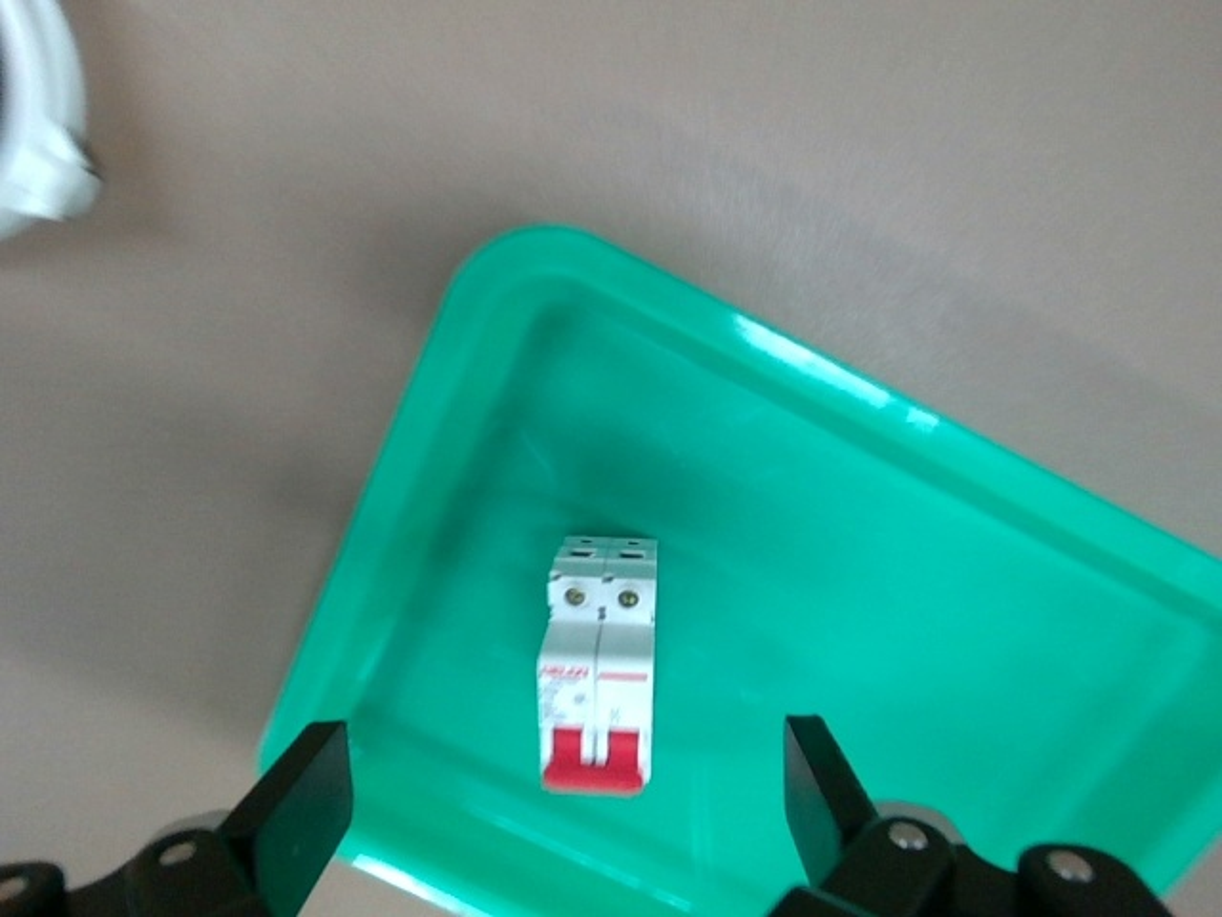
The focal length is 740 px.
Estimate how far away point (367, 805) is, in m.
0.305
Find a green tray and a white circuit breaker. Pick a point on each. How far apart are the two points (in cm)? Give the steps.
Green tray: pixel (1003, 644), depth ~ 28.5 cm
White circuit breaker: pixel (596, 658), depth ~ 22.7 cm
Difference across the image ~ 15.7 cm
Depth difference = 28.5 - 22.7 = 5.8 cm
Straight-line distance = sqrt(difference across the image**2 + depth difference**2) = sqrt(15.7**2 + 5.8**2) = 16.7 cm
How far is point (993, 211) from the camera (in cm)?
24.6
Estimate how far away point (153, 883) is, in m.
0.096
